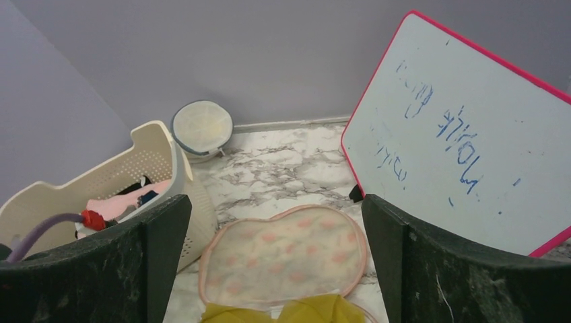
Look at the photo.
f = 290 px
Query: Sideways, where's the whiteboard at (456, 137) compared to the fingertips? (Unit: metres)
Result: Right 0.224 metres
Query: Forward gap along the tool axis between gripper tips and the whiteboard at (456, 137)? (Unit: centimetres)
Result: ~17.7 centimetres
